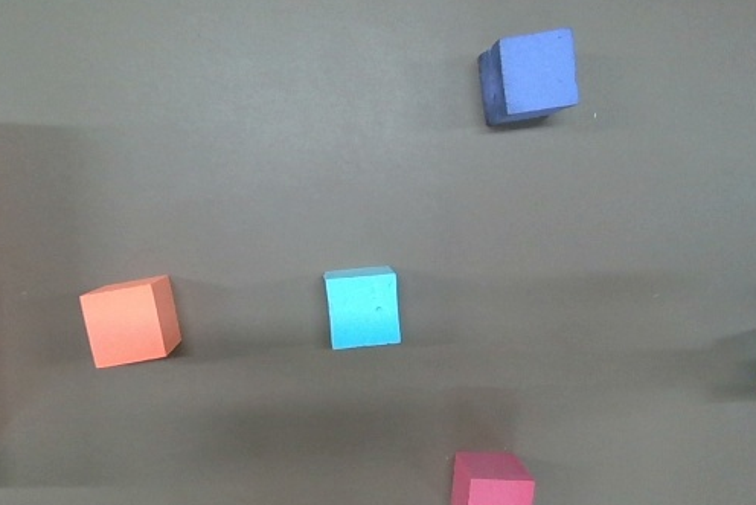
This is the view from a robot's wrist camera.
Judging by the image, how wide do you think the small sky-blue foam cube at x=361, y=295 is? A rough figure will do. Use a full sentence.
To fit around the small sky-blue foam cube at x=361, y=295, the fingers should spread 6 centimetres.
